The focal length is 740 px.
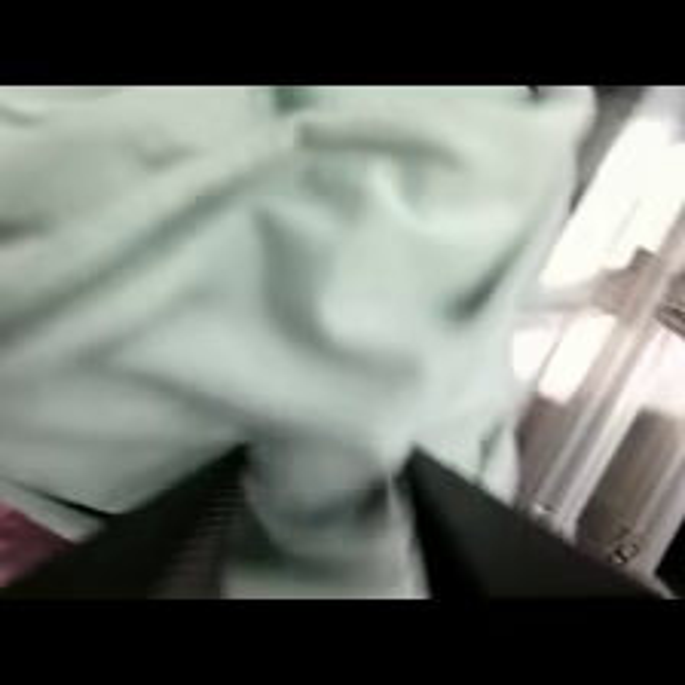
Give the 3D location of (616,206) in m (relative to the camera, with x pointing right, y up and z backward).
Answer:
(0.151, 0.075, -0.373)

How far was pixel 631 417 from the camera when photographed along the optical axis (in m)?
0.422

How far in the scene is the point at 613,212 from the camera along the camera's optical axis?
373 millimetres

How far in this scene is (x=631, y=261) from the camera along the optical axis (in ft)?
1.310

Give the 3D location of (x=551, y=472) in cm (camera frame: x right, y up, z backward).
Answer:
(13.3, -6.8, -42.0)

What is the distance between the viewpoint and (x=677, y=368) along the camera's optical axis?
1.429 feet

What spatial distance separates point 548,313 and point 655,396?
10.8 centimetres

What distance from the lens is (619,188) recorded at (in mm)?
369

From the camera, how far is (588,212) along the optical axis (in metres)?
0.362

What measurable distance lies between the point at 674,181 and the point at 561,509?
0.192 m

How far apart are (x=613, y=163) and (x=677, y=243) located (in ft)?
0.282

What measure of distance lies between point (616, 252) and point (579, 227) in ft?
0.124

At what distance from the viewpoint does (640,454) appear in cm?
45.3

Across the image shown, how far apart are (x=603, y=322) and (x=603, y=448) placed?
74mm

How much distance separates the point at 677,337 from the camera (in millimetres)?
417

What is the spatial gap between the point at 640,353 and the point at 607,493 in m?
0.091

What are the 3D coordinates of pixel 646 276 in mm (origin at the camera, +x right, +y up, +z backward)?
(184, 44, -412)

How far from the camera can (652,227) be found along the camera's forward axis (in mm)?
399
